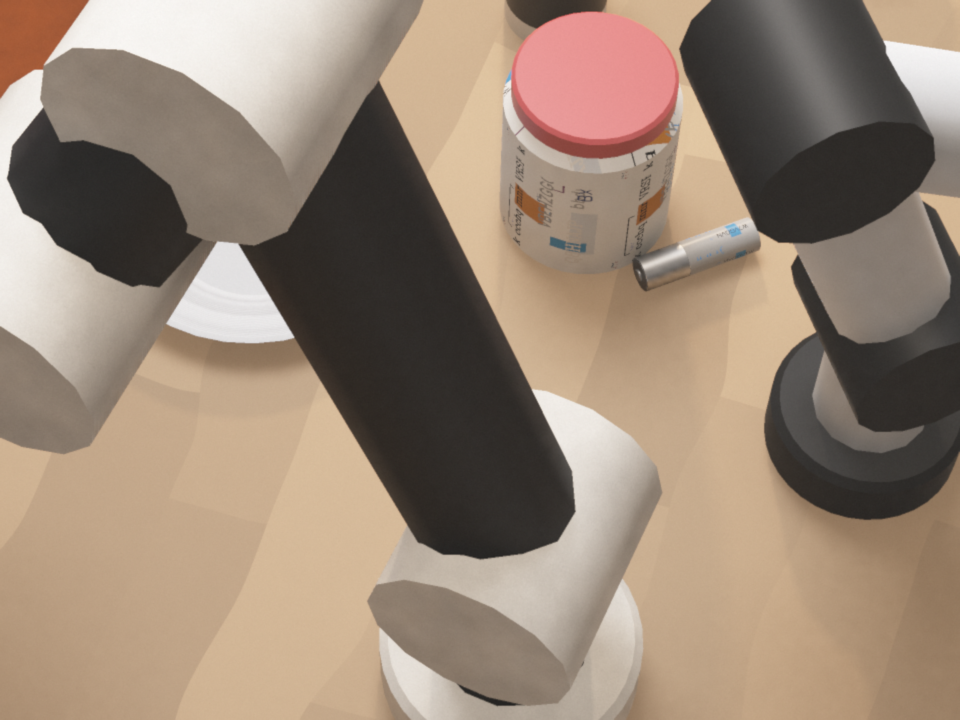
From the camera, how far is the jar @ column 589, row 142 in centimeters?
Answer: Around 109.3 centimeters.
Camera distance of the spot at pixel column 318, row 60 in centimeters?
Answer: Around 71.7 centimeters.
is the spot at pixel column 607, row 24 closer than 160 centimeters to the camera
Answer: Yes.
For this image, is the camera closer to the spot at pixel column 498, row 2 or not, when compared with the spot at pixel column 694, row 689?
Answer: No.
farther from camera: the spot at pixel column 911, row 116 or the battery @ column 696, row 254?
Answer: The battery @ column 696, row 254.
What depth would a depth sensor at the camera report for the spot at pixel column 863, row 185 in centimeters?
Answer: Around 86.1 centimeters.
